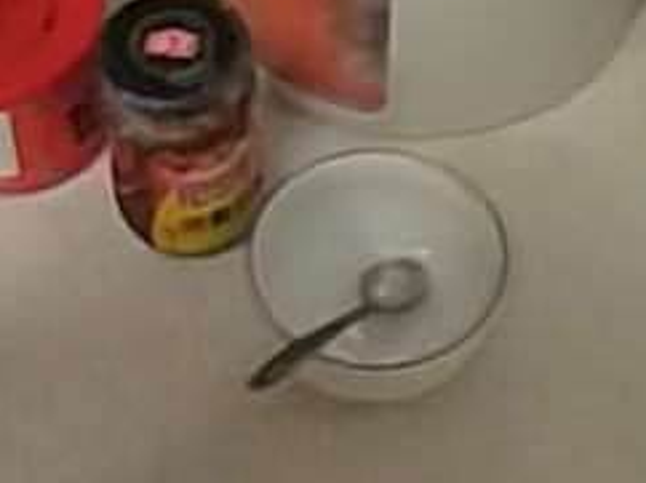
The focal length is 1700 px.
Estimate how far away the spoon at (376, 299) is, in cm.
70.3
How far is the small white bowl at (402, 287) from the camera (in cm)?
73.4
